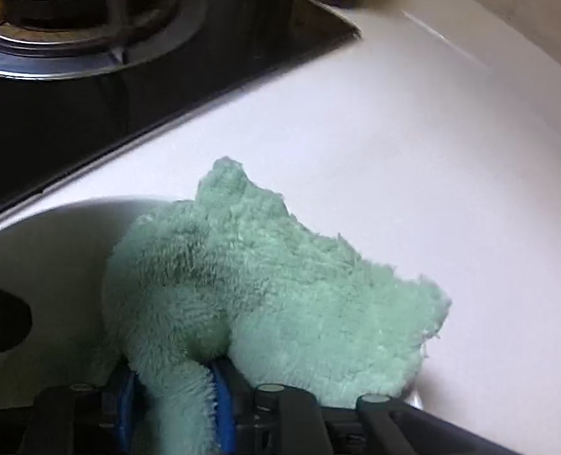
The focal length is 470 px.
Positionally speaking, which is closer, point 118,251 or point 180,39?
point 118,251

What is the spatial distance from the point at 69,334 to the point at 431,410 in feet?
0.53

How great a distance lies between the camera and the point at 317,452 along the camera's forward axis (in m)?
0.07

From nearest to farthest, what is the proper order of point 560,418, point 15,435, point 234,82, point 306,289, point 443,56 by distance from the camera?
point 15,435 → point 306,289 → point 560,418 → point 234,82 → point 443,56

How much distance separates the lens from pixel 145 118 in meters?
0.26

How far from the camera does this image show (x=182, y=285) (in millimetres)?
132

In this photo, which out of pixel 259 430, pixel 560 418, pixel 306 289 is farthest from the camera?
pixel 560 418

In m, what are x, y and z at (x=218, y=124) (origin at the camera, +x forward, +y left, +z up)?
(0.277, 0.035, 0.061)

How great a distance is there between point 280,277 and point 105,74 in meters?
0.22

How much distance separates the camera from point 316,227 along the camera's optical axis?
24.9 cm

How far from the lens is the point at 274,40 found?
33.6 centimetres

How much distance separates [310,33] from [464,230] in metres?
0.19

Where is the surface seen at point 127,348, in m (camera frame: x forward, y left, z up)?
(0.127, 0.042, -0.034)

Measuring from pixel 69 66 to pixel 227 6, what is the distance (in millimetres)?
146

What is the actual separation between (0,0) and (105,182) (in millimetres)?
177

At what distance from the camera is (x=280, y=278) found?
0.401ft

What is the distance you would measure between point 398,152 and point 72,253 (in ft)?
0.73

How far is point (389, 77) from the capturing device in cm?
34.7

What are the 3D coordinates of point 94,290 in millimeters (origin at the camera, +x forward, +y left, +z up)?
(141, 58, -20)

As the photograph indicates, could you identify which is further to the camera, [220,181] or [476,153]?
[476,153]

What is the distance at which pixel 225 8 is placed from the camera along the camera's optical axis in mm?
351

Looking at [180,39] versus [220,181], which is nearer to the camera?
[220,181]

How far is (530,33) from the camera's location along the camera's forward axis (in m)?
0.36
